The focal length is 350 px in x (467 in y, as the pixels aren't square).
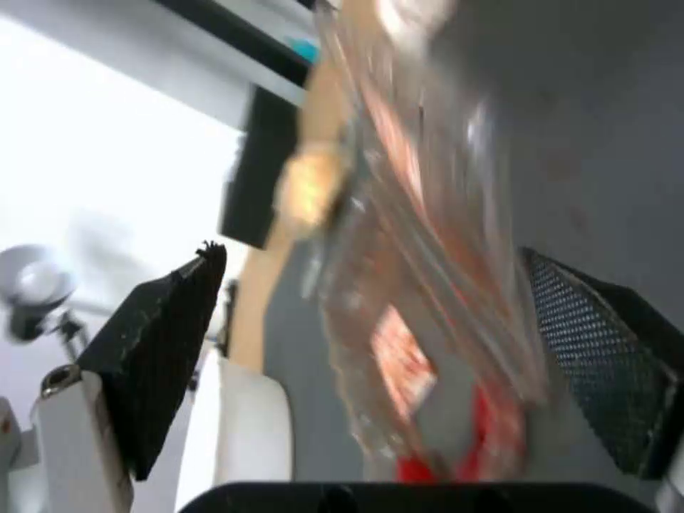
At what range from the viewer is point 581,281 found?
0.306 feet

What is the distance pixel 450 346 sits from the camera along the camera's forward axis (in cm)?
21.3

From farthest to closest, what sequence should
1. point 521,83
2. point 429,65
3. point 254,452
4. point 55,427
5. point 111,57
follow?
point 111,57
point 254,452
point 429,65
point 521,83
point 55,427

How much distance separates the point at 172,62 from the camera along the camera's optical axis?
73.6 cm

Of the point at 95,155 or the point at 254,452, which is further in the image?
the point at 95,155

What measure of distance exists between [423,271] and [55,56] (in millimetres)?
713

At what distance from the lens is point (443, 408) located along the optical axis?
0.210m

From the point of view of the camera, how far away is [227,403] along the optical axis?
35.4 centimetres

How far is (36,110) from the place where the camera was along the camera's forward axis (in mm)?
643

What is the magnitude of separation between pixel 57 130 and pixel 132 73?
17.1 cm

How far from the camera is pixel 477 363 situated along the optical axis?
19.3 cm

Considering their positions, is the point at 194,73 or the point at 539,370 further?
the point at 194,73

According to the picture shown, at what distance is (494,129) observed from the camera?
8.34 inches

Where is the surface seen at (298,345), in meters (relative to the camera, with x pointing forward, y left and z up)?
(0.441, 0.056, -0.086)

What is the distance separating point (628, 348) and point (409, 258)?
0.185 m

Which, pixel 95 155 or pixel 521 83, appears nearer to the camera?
pixel 521 83

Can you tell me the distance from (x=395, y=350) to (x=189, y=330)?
18.7 centimetres

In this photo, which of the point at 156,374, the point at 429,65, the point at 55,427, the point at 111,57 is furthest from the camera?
the point at 111,57

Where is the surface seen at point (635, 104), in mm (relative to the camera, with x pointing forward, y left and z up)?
(146, -124, 48)

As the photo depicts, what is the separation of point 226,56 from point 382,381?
2.620 feet

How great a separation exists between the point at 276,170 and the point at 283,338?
0.829ft

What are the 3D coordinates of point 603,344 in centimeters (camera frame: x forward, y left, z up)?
(8.2, -6.2, -1.6)

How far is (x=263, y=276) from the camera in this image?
0.678m
